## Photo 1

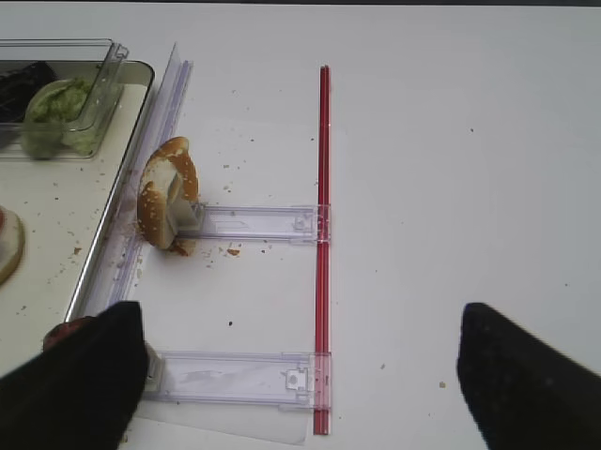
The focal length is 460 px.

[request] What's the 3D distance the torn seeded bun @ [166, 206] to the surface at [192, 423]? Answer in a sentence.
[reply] Measured in 3D, the distance from the torn seeded bun @ [166, 206] to the surface at [192, 423] is 6.0 inches.
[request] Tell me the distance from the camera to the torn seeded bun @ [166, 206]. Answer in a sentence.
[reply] The estimated depth of the torn seeded bun @ [166, 206] from the camera is 13.4 inches.
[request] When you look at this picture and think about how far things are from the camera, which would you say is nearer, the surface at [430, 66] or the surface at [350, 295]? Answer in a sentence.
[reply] Out of the surface at [430, 66] and the surface at [350, 295], closest to the camera is the surface at [350, 295].
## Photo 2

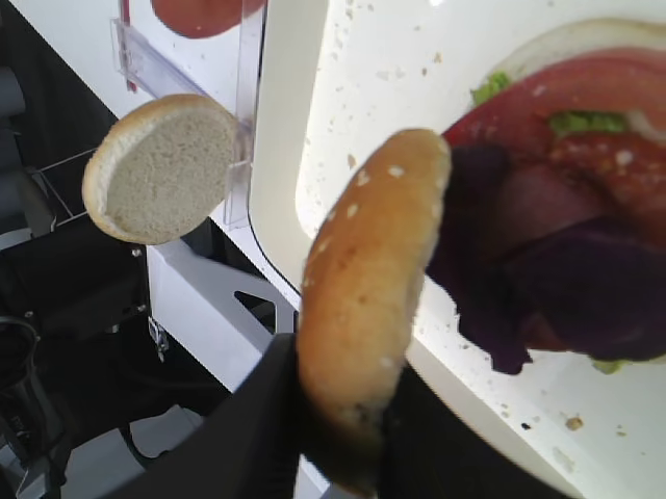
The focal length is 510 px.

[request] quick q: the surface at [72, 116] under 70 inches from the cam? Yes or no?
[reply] No
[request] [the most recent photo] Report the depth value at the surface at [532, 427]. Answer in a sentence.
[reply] From the lens, the surface at [532, 427] is about 8.2 inches away.
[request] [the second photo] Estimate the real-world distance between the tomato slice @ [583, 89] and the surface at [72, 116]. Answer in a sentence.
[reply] A straight line from the tomato slice @ [583, 89] to the surface at [72, 116] would be 139.1 inches long.
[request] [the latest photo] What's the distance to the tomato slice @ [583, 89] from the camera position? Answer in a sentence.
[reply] The range from the camera to the tomato slice @ [583, 89] is 4.7 inches.
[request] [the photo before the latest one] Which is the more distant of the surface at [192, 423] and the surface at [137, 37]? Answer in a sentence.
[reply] Between the surface at [192, 423] and the surface at [137, 37], the one lying at greater depth is the surface at [137, 37].
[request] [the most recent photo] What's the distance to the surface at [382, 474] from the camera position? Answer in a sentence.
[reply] The depth of the surface at [382, 474] is 2.6 inches.
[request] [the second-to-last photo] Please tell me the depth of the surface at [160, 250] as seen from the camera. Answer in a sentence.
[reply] The surface at [160, 250] sits 15.6 inches from the camera.
